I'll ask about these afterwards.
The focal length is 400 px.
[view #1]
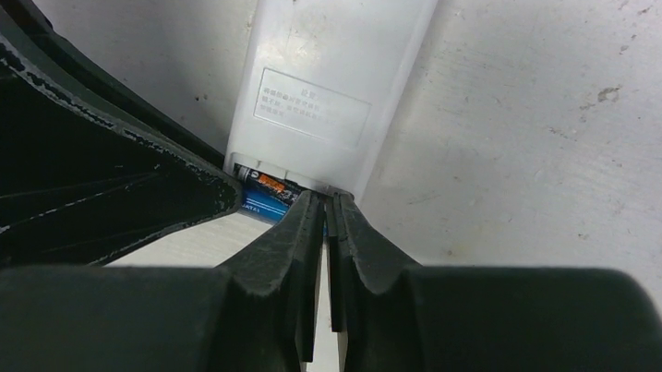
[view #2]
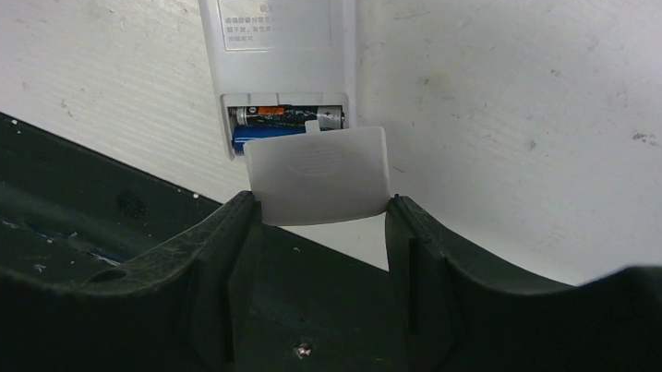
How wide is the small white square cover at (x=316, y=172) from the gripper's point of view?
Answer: My estimate is 4.8 cm.
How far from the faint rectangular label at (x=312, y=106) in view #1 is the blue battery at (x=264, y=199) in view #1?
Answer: 4.5 cm or so.
